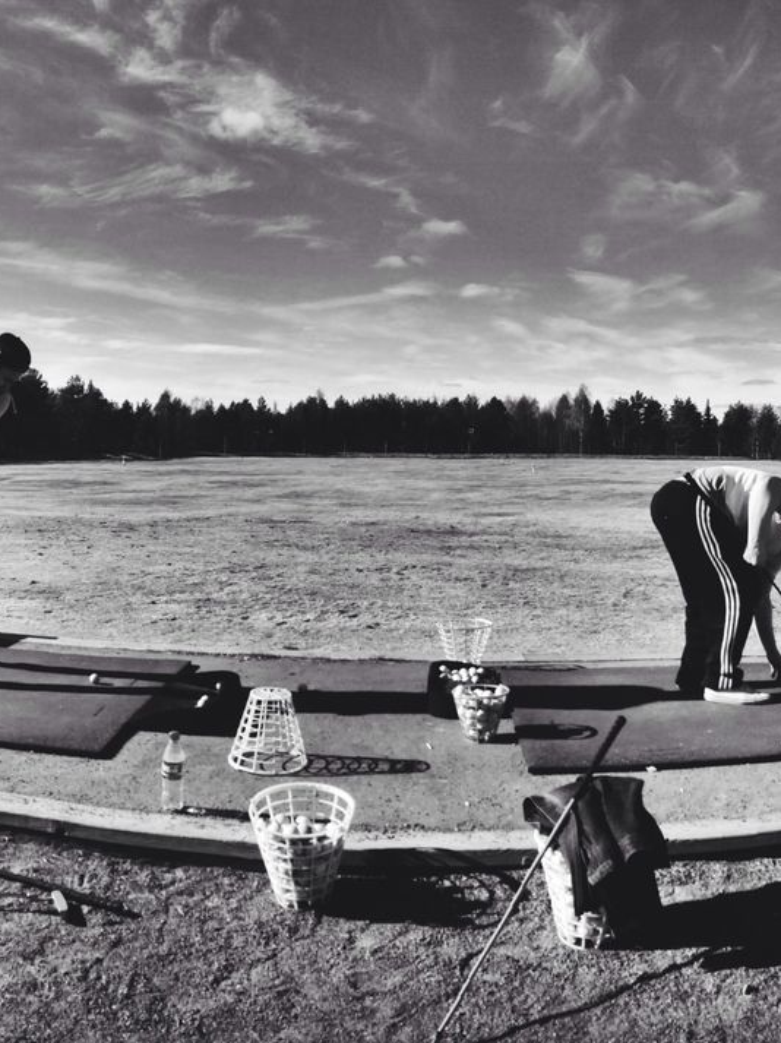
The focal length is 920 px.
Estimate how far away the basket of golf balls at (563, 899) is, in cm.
329.9
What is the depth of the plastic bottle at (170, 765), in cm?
414.1
